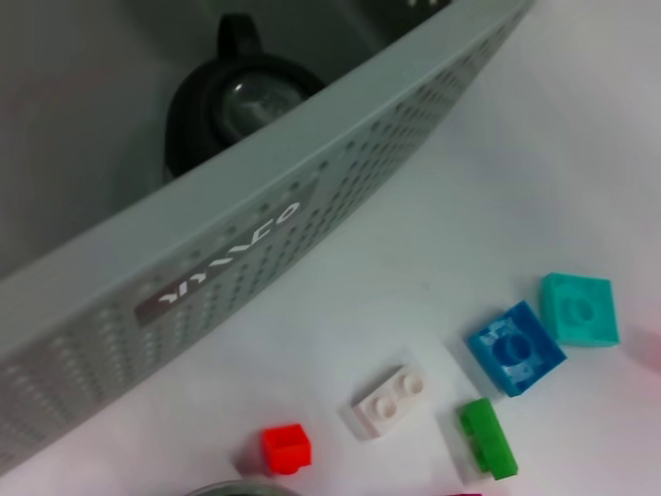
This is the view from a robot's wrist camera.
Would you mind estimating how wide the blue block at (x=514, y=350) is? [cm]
I'd put it at 3.2 centimeters.
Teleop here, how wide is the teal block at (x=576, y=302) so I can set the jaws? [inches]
Maybe 1.3 inches.
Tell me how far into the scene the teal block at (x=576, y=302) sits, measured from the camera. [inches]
Around 11.6 inches.
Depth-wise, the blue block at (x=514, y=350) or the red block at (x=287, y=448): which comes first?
Closer: the red block
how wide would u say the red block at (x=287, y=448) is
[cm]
Close to 1.8 centimeters.
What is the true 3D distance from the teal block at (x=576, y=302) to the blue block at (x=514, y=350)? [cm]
roughly 4.2 centimeters
